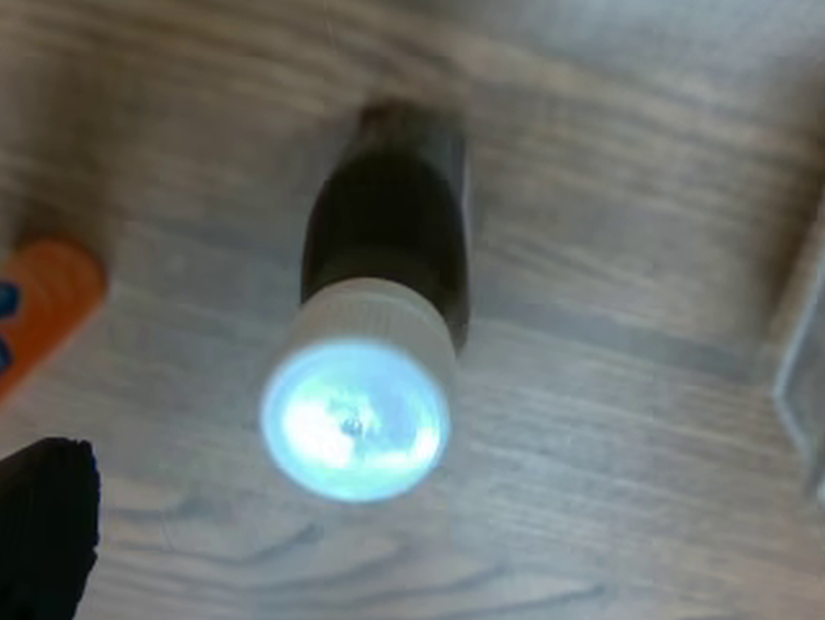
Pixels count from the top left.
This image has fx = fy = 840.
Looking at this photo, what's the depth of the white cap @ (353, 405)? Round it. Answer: about 0.12 m
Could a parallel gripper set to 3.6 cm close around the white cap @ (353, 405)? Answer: yes
